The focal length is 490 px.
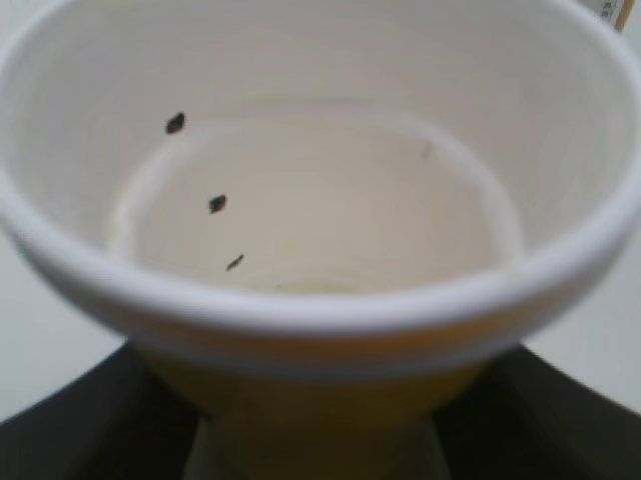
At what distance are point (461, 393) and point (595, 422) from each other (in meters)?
0.030

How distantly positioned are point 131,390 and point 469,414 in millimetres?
59

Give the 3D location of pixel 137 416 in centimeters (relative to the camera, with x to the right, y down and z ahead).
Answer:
(-2.7, 2.8, 7.1)

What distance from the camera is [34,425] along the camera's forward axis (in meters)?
0.065

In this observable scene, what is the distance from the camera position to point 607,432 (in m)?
0.064

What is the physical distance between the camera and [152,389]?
79mm

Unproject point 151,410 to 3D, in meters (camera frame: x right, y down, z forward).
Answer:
(-0.027, 0.030, 0.078)

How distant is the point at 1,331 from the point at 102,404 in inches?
3.54

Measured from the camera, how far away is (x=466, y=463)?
0.093m

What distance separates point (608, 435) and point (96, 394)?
71mm

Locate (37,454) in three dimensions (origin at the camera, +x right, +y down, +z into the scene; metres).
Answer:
(-0.033, 0.027, 0.058)

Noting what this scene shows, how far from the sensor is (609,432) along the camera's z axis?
6.4 centimetres

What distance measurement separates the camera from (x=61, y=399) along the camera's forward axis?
72 millimetres

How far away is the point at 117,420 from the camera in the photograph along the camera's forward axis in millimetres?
67

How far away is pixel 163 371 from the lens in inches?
3.32

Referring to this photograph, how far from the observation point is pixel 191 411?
10.1 centimetres
